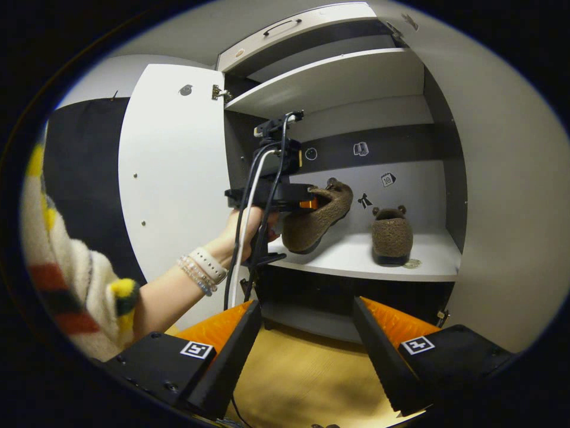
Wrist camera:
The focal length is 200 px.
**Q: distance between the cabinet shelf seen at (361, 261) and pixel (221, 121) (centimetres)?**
About 49.1 centimetres, straight-line.

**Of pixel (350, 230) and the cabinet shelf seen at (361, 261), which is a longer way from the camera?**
Pixel (350, 230), it's more distant.

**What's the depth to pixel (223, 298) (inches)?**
Roughly 15.2 inches from the viewpoint.

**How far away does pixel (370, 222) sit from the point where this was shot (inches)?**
Roughly 20.5 inches from the viewpoint.

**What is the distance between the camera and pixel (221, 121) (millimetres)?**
415 millimetres from the camera.

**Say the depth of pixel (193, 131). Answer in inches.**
That's 13.9 inches.

